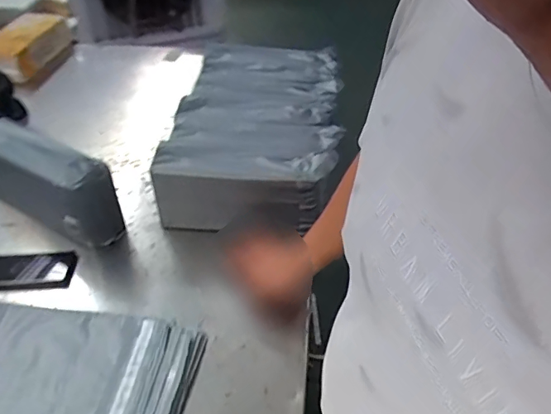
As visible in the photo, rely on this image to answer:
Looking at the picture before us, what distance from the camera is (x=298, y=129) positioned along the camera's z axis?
0.96m

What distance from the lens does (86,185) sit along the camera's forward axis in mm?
841

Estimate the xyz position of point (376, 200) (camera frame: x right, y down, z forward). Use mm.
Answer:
(66, -4, 327)

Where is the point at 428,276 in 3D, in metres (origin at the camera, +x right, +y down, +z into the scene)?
(0.084, 0.038, 0.274)

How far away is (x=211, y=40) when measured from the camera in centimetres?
246.9

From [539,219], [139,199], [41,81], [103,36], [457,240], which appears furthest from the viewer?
[103,36]

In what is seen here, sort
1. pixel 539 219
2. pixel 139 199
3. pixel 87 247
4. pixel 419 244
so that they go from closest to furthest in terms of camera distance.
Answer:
pixel 539 219 → pixel 419 244 → pixel 87 247 → pixel 139 199

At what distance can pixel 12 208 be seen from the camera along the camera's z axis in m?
0.97

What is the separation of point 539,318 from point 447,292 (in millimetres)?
54

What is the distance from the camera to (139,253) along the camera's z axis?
2.899 feet

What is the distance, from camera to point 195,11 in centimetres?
255.6

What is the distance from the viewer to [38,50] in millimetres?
1819

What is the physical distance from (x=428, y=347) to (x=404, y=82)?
6.38 inches

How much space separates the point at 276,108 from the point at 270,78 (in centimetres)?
14.3

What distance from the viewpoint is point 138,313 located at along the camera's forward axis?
785mm

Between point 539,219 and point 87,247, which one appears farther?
point 87,247

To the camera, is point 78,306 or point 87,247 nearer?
point 78,306

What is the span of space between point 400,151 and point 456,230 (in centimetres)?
7.3

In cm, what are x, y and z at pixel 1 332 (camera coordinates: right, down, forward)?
(-40.6, 18.5, 73.9)

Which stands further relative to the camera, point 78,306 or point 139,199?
point 139,199

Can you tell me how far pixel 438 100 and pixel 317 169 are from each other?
581 millimetres

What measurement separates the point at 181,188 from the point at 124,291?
0.644ft

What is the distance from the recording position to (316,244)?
0.71 m
